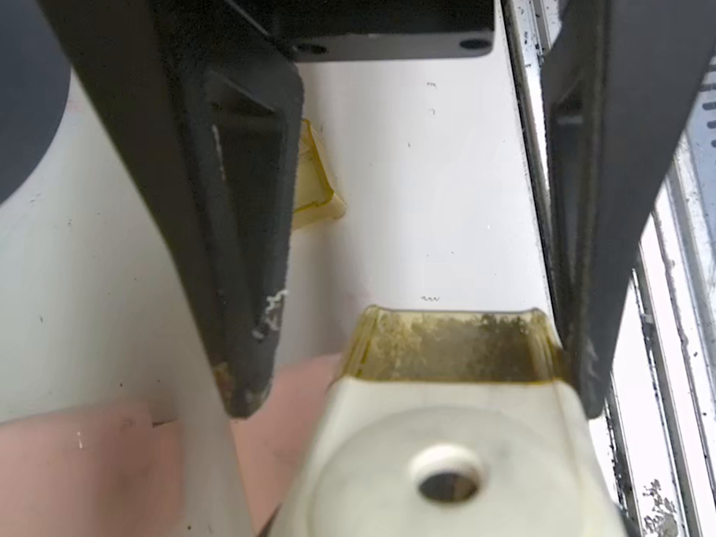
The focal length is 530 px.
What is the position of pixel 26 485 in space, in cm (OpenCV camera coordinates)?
(-12.8, 8.0, 24.3)

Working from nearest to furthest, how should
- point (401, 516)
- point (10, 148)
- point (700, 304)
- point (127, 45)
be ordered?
point (401, 516) → point (127, 45) → point (700, 304) → point (10, 148)

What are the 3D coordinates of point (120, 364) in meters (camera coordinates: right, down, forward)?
(-0.127, 0.048, 0.325)

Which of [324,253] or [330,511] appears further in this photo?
[324,253]

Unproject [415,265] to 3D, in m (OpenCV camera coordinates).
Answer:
(0.035, -0.002, 0.301)

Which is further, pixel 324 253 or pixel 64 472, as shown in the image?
pixel 324 253

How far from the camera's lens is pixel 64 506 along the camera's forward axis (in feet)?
0.788

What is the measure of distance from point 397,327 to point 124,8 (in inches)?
2.60

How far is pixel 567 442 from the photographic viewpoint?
7.3 centimetres

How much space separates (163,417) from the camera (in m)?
0.317

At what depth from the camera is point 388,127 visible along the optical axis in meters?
0.314

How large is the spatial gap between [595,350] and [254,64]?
90 millimetres

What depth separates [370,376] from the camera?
0.289 ft

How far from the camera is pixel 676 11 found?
6.6 centimetres

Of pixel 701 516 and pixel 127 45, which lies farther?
pixel 701 516

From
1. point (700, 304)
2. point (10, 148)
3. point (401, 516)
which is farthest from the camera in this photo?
point (10, 148)

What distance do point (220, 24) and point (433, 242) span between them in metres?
0.211

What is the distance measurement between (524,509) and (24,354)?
0.340 meters

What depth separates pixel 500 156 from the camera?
299 millimetres

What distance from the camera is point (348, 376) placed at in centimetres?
8.9

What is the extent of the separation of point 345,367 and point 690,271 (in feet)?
0.848

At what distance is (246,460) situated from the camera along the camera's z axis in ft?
0.747
